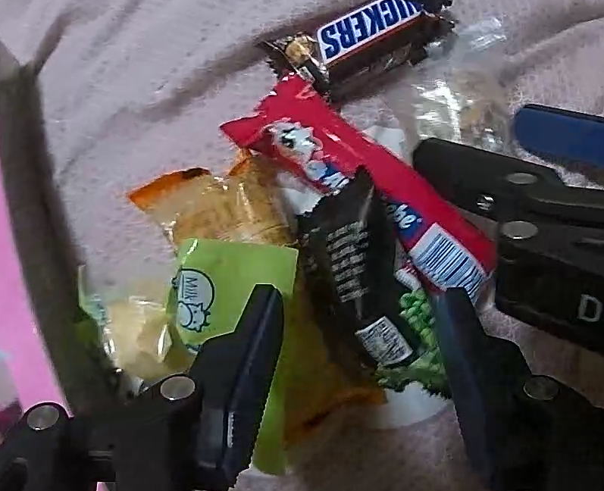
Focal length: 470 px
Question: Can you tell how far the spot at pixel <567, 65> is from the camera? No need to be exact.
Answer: approx. 18 centimeters

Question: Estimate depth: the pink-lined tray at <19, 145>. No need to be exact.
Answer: approx. 18 centimeters

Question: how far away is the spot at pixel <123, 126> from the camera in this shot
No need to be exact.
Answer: approx. 19 centimeters

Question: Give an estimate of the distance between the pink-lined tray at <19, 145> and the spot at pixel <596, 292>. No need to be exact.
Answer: approx. 22 centimeters

